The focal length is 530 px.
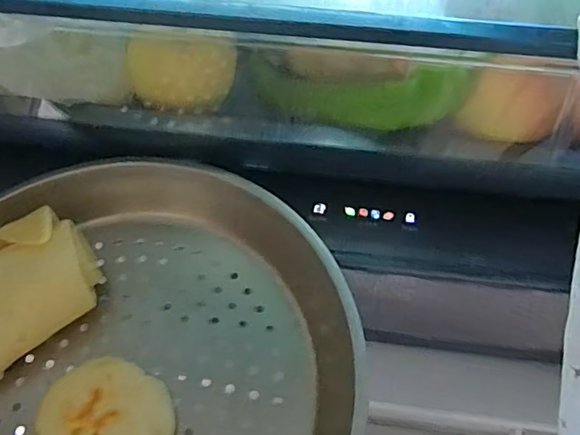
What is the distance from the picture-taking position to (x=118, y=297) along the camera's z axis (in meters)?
0.390

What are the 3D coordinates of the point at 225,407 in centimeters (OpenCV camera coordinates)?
(-4.3, 12.7, 34.4)

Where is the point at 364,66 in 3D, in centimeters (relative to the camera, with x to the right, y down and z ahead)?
(6.0, -12.2, 43.9)

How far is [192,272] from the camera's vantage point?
0.401m

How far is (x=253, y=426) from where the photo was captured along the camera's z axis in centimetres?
33.7

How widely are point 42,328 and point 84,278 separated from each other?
4.2 cm

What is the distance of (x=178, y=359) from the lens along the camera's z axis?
35.9 cm

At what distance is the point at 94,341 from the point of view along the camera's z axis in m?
0.364

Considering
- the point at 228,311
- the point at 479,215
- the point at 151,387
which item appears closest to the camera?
the point at 151,387

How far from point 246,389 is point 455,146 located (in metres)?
0.253

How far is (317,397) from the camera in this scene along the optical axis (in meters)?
0.341

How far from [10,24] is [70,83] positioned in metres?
0.104

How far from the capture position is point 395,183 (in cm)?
45.6

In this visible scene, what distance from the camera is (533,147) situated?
0.415 meters

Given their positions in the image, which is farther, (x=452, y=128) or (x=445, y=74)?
(x=452, y=128)

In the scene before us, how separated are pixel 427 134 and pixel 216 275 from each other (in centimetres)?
20.7

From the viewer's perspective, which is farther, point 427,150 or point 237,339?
point 427,150

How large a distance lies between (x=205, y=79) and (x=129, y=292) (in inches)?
8.84

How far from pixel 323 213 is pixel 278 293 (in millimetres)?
93

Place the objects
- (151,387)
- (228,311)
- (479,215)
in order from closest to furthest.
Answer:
(151,387) → (228,311) → (479,215)

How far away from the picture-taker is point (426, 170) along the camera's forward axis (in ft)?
1.473

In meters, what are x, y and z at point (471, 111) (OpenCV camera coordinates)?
(0.140, -0.082, 0.425)
